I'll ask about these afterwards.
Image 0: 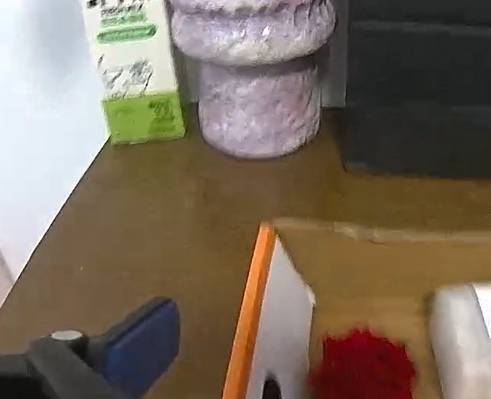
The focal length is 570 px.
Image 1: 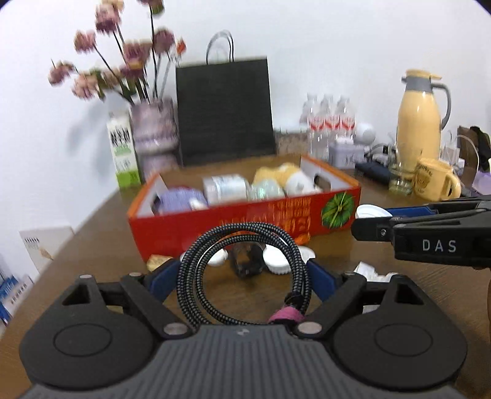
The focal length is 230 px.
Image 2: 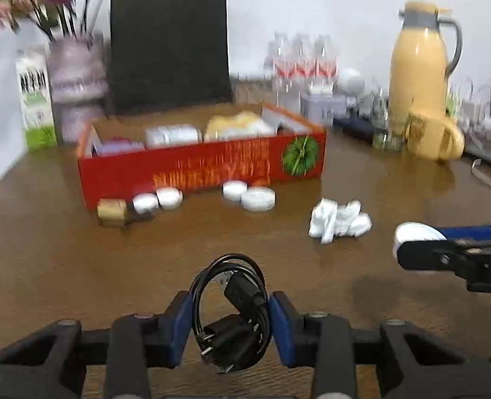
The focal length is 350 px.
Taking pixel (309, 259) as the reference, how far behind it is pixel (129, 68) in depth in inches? 14.5in
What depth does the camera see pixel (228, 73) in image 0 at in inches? 17.5in
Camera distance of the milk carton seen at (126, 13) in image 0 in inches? 17.5in
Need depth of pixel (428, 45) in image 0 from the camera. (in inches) 15.1in
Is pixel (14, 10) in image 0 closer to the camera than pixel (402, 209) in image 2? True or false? false
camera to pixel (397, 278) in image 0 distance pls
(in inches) 12.6in
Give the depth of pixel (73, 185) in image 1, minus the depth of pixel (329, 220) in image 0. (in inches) 11.5in
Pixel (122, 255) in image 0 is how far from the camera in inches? 16.2in
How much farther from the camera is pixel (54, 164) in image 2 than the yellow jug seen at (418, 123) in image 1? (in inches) 6.1in
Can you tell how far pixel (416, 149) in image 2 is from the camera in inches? 24.3in
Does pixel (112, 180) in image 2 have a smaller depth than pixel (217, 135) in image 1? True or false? true
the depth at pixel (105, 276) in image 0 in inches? 15.6in
